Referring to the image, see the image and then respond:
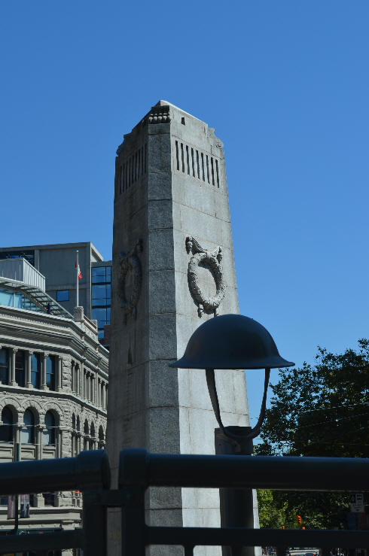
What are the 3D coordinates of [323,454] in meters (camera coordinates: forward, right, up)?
(44.34, 7.79, -9.88)

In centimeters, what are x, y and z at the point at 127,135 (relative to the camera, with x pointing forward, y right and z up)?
(1499, -108, 270)

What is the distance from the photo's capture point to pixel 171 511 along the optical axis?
12.0m

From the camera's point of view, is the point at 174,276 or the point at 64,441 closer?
the point at 174,276

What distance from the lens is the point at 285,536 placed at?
291 centimetres

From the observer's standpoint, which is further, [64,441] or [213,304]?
[64,441]

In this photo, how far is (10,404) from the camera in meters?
55.0

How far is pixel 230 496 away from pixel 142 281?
27.9 feet

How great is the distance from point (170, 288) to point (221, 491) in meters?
8.02

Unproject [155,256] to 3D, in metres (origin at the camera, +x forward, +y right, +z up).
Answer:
(13.34, -0.49, 0.37)

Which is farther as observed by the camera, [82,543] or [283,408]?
[283,408]

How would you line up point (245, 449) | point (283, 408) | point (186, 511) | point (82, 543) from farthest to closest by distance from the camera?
point (283, 408) → point (186, 511) → point (245, 449) → point (82, 543)

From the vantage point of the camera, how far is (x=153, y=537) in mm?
2812

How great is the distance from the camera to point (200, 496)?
12.3 metres

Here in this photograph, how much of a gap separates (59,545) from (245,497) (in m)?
2.42

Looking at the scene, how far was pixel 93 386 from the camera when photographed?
67.1 m

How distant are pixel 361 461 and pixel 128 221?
38.6 feet

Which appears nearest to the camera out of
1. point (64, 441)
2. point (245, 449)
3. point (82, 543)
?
point (82, 543)

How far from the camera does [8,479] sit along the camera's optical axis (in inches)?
110

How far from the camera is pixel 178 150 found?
46.3 feet

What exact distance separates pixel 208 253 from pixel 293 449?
33.6 meters

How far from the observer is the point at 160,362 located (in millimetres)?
12727

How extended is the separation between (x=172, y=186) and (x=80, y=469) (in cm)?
1121
